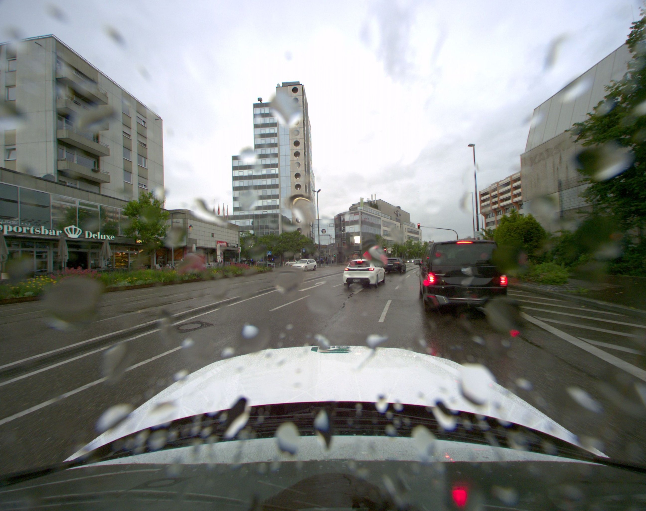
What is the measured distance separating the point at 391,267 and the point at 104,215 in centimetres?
3042

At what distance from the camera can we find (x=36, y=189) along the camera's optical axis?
18353 millimetres

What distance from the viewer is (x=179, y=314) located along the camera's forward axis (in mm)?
7014

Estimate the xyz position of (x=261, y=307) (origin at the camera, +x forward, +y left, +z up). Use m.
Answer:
(7.71, 2.10, -1.67)

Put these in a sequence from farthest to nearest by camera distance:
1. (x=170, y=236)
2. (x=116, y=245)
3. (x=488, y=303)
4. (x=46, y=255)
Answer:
(x=170, y=236), (x=116, y=245), (x=46, y=255), (x=488, y=303)

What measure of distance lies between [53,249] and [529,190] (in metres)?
42.0

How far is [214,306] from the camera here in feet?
25.9

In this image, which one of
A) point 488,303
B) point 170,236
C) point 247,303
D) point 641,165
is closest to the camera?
point 488,303

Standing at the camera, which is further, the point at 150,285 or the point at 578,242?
the point at 578,242

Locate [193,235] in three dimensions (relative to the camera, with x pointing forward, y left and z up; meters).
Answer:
(31.72, 17.66, 2.39)

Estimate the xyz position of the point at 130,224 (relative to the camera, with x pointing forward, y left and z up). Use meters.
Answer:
(22.42, 18.29, 2.68)

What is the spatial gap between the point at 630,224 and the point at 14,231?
122 feet

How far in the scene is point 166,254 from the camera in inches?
1244

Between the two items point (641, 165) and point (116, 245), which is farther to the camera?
point (116, 245)

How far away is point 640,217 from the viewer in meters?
11.5

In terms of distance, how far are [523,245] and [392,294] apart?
25.4 ft

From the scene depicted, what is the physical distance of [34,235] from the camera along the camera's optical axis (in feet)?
57.4

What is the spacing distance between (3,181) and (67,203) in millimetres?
3896

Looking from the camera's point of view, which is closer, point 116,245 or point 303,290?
point 303,290

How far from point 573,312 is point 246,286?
42.6 ft

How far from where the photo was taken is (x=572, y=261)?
1621cm

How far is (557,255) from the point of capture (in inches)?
681

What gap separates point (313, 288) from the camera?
12265 millimetres
